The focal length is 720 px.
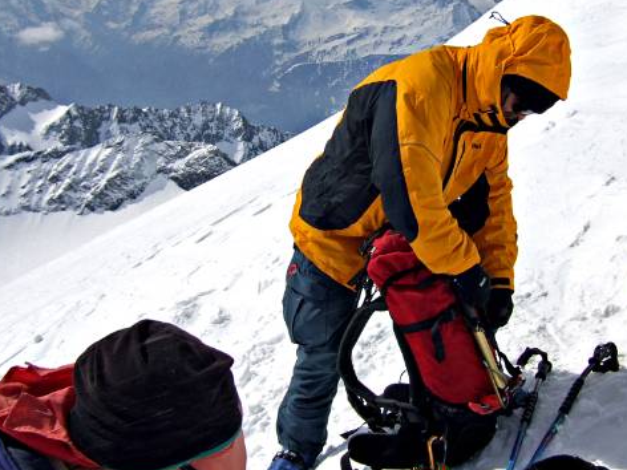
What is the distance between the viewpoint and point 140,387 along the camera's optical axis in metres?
2.15

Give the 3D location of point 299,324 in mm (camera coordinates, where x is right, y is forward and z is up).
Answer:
(-82, 4491, -557)

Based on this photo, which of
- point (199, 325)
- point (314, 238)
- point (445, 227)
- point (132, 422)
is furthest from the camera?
point (199, 325)

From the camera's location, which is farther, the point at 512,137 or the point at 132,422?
the point at 512,137

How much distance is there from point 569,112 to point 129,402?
8.66 metres

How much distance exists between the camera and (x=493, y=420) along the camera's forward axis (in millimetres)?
4091

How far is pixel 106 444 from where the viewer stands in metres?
2.18

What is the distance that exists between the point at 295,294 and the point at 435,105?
4.98ft

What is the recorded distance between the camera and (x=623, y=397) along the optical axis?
410 cm

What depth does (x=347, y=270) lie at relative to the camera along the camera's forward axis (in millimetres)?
4335

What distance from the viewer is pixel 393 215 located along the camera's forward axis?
12.3 ft

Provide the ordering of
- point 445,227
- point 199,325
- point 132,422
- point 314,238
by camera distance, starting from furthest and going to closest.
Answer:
point 199,325
point 314,238
point 445,227
point 132,422

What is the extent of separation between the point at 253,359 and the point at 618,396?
3.80m

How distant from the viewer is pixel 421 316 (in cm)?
393

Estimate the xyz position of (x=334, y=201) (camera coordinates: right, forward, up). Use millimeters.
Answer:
(123, 4204, 196)

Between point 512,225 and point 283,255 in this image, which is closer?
point 512,225

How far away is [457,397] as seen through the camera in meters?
3.97

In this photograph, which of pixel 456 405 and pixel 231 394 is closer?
pixel 231 394

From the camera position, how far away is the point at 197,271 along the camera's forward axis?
10701mm

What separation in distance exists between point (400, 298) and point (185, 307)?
575 cm

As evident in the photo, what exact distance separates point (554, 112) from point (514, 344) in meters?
5.49

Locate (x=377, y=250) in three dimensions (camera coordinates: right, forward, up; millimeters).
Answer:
(361, 4007, -86)

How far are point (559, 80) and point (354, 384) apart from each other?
2070mm
